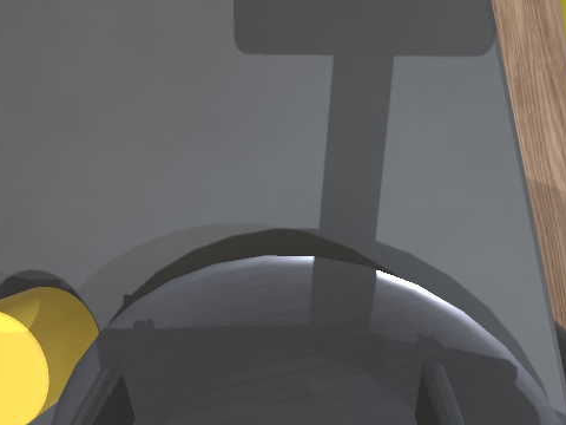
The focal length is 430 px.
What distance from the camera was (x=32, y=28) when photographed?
5.79 inches

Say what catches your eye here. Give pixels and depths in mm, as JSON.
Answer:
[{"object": "cylinder", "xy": [13, 355], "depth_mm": 131}]

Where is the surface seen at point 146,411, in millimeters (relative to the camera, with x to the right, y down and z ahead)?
(-44, 65, 143)

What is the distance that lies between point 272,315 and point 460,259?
5.9cm

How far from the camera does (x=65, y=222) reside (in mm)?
152

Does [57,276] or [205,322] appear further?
[57,276]

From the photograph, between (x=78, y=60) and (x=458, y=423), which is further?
(x=78, y=60)

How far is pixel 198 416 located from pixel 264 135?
0.314 ft

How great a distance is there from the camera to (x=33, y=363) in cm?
13.0

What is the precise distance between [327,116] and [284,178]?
23 mm

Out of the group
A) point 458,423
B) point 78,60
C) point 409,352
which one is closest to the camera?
point 458,423

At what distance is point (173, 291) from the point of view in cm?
12.6

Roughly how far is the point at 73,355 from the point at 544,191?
0.83m

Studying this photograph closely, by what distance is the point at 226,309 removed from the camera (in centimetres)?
12.9

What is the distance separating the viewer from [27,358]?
0.13 m

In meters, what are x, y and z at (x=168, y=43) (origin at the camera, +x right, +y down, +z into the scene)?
(-0.036, -0.054, 0.138)

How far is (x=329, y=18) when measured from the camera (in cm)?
12.7

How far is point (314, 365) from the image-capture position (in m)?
0.14
